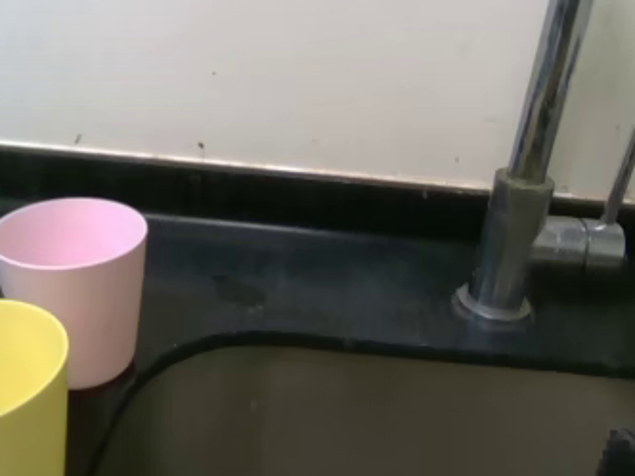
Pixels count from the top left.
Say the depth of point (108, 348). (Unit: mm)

315

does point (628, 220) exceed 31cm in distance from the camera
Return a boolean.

true

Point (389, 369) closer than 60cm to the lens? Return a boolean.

true

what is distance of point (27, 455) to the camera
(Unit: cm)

22

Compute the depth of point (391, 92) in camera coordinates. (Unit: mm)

471

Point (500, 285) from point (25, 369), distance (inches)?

11

